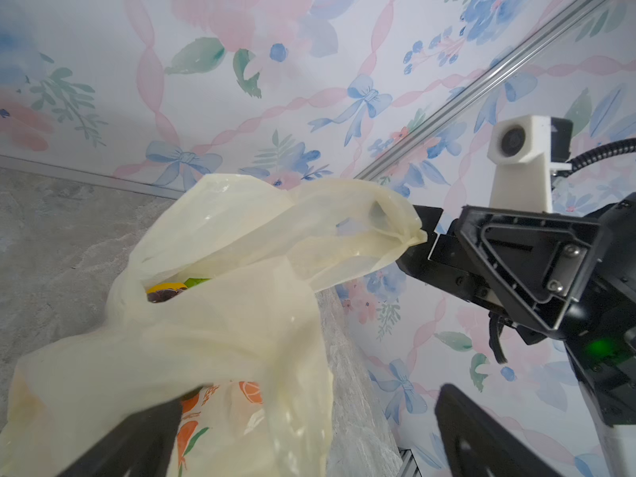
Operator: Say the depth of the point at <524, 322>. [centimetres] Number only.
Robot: 17.2
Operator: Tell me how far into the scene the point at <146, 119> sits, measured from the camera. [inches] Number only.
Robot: 17.0
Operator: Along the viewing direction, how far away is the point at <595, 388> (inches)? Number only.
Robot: 9.0
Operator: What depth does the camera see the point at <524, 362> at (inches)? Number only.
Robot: 24.5
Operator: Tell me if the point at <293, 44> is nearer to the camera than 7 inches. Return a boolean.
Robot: false
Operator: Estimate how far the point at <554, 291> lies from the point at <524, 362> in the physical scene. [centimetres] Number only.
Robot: 61.9
